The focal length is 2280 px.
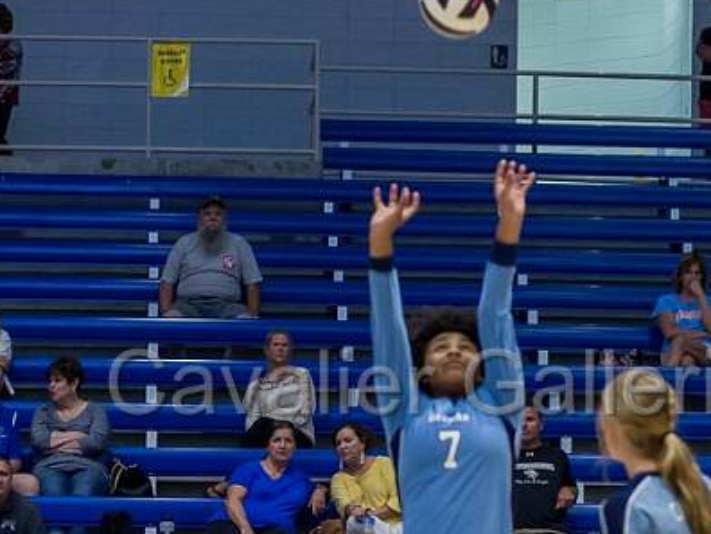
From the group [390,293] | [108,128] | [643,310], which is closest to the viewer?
[390,293]

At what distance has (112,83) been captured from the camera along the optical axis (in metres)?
19.2

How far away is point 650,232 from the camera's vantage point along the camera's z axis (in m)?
18.3

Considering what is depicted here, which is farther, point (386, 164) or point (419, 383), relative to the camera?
point (386, 164)

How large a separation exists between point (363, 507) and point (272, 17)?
26.6 ft

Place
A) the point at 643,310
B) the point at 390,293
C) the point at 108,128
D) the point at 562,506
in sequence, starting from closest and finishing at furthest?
the point at 390,293, the point at 562,506, the point at 643,310, the point at 108,128

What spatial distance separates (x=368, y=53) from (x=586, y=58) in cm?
330

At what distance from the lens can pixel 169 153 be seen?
20.4 m

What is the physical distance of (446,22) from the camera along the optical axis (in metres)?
9.61

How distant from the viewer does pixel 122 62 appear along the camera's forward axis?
21013 mm

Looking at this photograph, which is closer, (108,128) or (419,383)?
(419,383)

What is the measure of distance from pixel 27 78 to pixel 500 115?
4329 mm

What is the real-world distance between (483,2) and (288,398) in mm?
5807

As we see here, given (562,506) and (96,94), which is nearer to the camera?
(562,506)

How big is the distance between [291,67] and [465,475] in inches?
572

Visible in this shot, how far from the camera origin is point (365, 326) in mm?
16749

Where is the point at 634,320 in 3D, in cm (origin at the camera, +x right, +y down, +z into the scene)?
(215, 41, 1745)

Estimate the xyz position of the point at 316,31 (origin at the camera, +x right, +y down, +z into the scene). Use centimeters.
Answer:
(-35, -216, 2110)

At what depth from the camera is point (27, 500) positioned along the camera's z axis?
13.9 metres

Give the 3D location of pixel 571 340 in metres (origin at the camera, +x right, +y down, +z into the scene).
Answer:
(1.59, 0.54, 16.66)

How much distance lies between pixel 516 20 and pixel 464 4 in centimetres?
1168

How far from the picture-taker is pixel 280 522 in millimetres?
14161

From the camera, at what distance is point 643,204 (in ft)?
62.5
